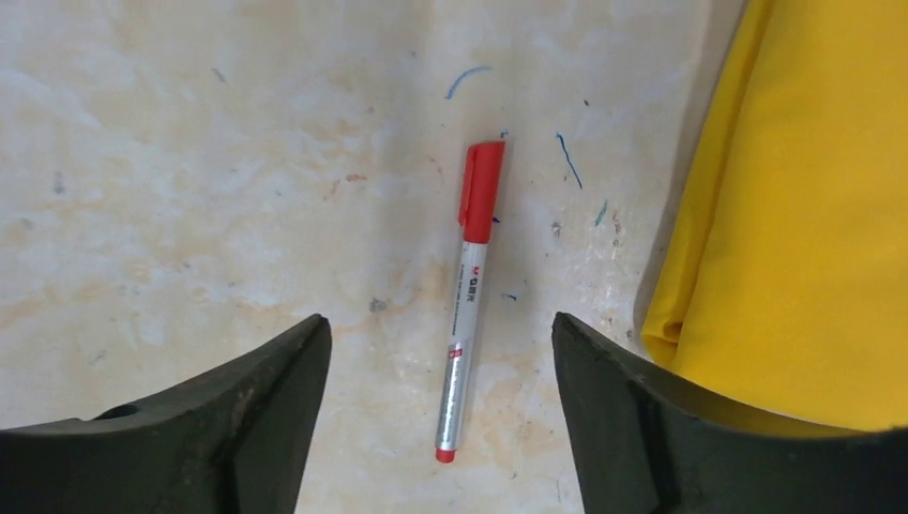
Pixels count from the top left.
fingertip distance (the marker at pixel [486, 152]) (m) = 0.075
